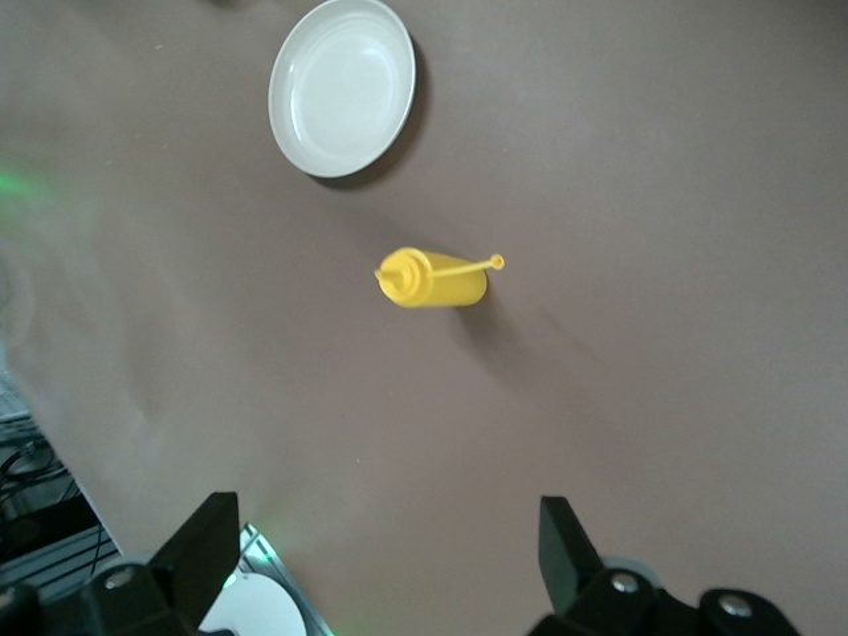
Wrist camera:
In the wrist camera view, aligning the jaws with the yellow bottle at x=416, y=277 takes a move of 0 centimetres to the right and 6 centimetres up.
The fingertips would draw level with the yellow bottle at x=416, y=277 after a forward move of 25 centimetres.
